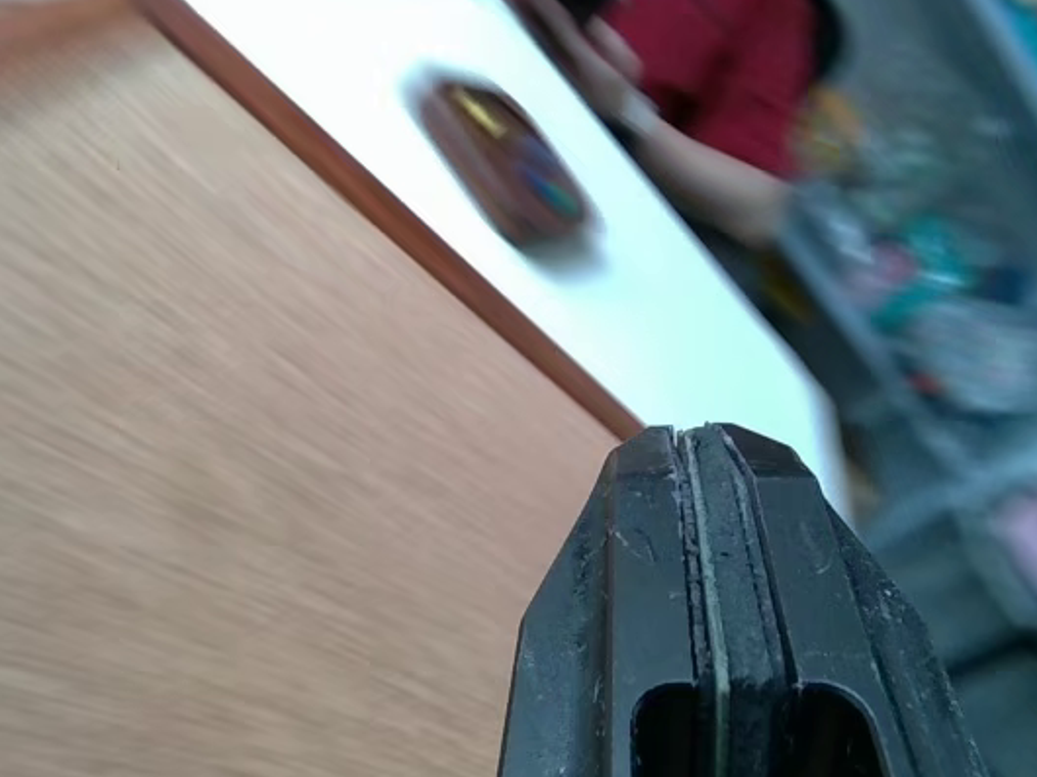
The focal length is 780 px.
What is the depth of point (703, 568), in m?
0.066
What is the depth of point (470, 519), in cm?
19.0
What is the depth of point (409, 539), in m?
0.170
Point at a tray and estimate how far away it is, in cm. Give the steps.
Location: (507, 163)
Edges: (441, 75), (562, 242)
Apparent span = √((562 − 441)² + (242 − 75)²) = 206 px
Actual span ≈ 8.2 cm
Depth = focal length × actual span / apparent span = 780 × 8.2 / 206 = 31.0 cm
